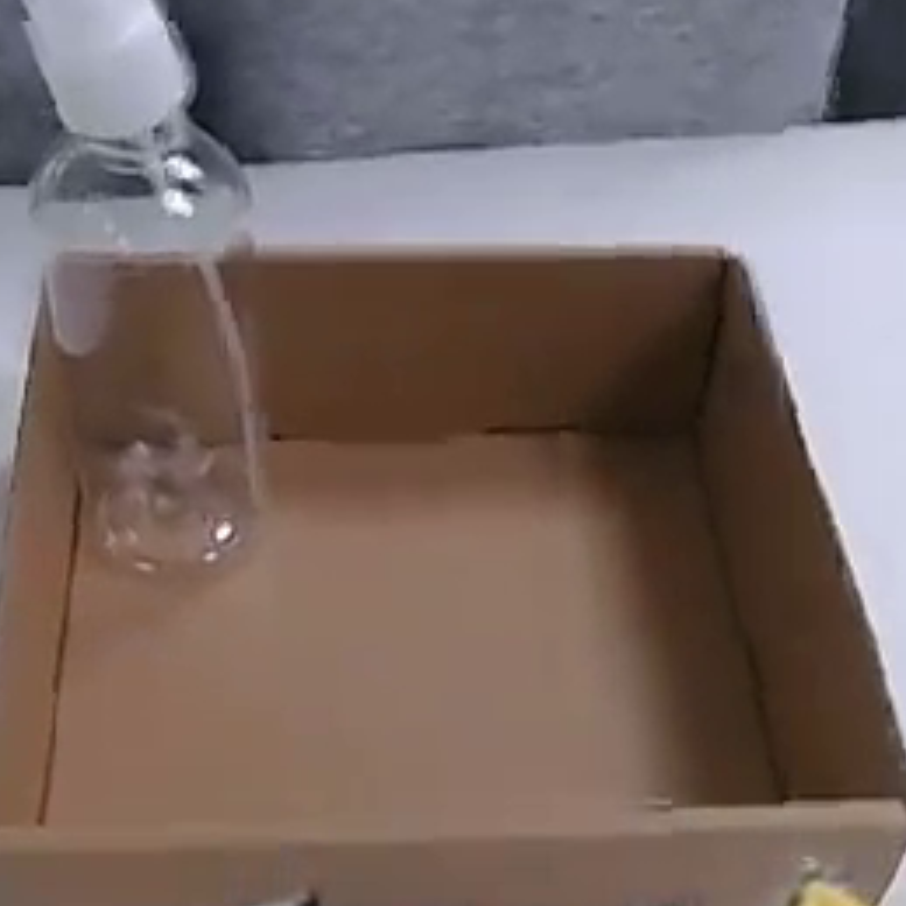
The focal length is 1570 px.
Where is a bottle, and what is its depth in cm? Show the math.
Pixel: (141, 190)
Edge pixels: (36, 221), (247, 187)
Span in the image = √((247 − 36)² + (221 − 187)²) = 214 px
Actual span ≈ 4.1 cm
Distance from the camera = focal length × actual span ÷ span in the image = 1570 × 4.1 ÷ 214 = 30.1 cm
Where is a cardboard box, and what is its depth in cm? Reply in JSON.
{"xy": [529, 690], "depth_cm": 33.6}
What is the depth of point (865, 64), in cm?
50.4
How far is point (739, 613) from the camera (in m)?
0.348
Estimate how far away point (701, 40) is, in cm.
44.4
